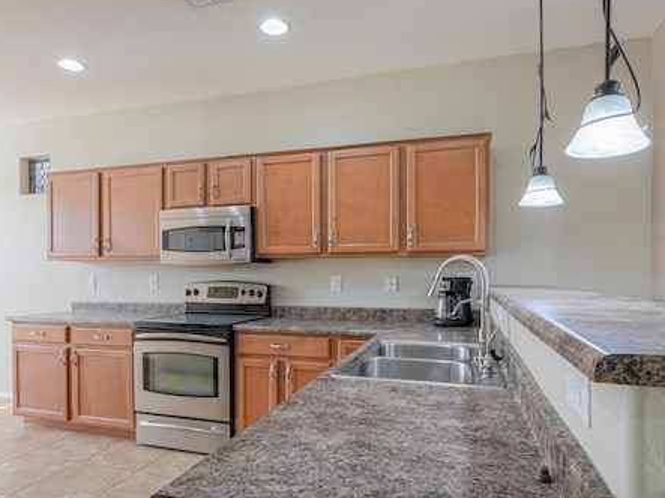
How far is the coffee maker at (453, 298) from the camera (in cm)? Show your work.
Edges: (453, 277), (453, 327)
Actual size ≈ 34.4 cm
Size in the image = 327 - 277 = 50 px
Focal length ≈ 450 px
Distance = focal length · actual size / size in the image = 450 · 34.4 / 50 = 309.6 cm
